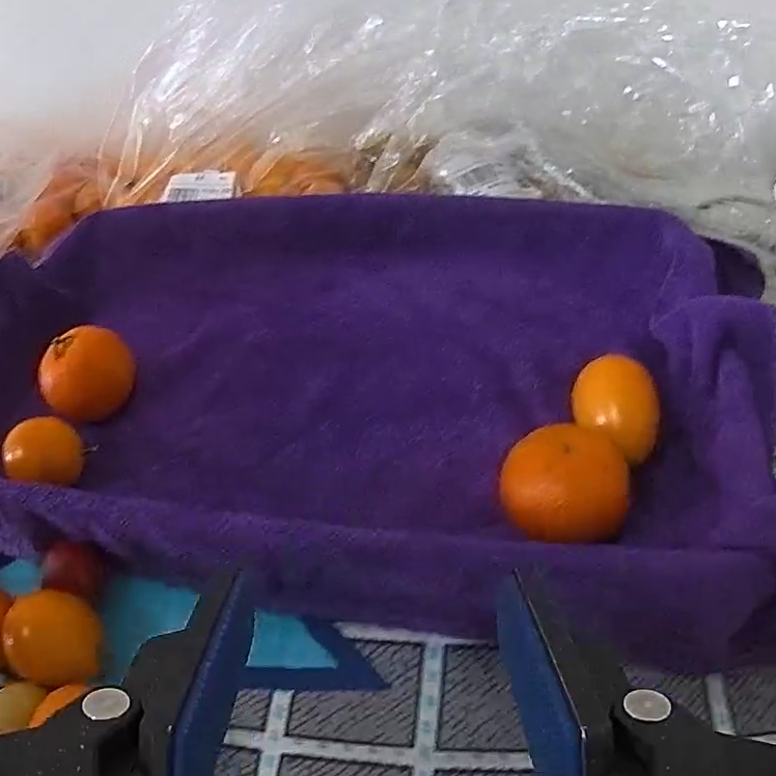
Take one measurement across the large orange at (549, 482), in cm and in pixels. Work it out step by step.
Physical span ≈ 3.9 cm
Endpoints: (500, 482), (628, 482)
Apparent span = 628 − 500 = 128 px
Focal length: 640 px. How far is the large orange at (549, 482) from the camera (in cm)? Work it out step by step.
Distance = focal length × physical span ÷ apparent span = 640 × 3.9 ÷ 128 = 19.5 cm
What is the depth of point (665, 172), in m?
0.349
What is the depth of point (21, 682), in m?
0.163
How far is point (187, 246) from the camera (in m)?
0.335
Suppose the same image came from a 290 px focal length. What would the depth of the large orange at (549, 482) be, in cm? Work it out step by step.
Distance = focal length × physical span ÷ apparent span = 290 × 3.9 ÷ 128 = 8.8 cm
